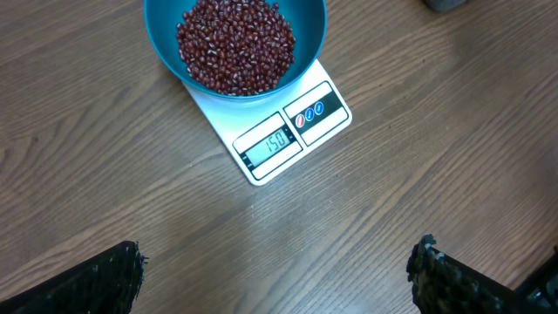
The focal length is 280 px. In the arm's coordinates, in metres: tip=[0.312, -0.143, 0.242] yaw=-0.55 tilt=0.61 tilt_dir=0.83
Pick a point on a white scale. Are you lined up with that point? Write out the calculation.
White scale: at (274, 127)
Going straight down, the gripper lands at: (251, 214)
Gap right in the image: about 0.024 m
Gap up in the image: about 0.101 m
Image right, in the arm's axes = (cos(yaw), sin(yaw)) = (cos(-0.55), sin(-0.55)) = (0.853, -0.523)
Image up, in the arm's axes = (-sin(yaw), cos(yaw)) = (0.523, 0.853)
Move = gap right * image right + gap up * image up = 0.024 * (0.853, -0.523) + 0.101 * (0.523, 0.853) = (0.073, 0.074) m
New position = tip + move = (0.312, -0.143) + (0.073, 0.074) = (0.385, -0.069) m
Distance to move = sqrt(0.073^2 + 0.074^2) = 0.104 m
Lined up (within 0.02 m)? 0.104 >= 0.02, so no
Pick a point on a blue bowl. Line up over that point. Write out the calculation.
Blue bowl: at (305, 25)
Going straight down, the gripper lands at: (251, 214)
Gap right in the image: about 0.051 m
Gap up in the image: about 0.204 m
Image right, in the arm's axes = (cos(yaw), sin(yaw)) = (cos(-0.55), sin(-0.55)) = (0.853, -0.523)
Image up, in the arm's axes = (-sin(yaw), cos(yaw)) = (0.523, 0.853)
Move = gap right * image right + gap up * image up = 0.051 * (0.853, -0.523) + 0.204 * (0.523, 0.853) = (0.150, 0.147) m
New position = tip + move = (0.312, -0.143) + (0.150, 0.147) = (0.462, 0.004) m
Distance to move = sqrt(0.150^2 + 0.147^2) = 0.210 m
Lined up before the move (within 0.02 m)? 0.210 >= 0.02, so no
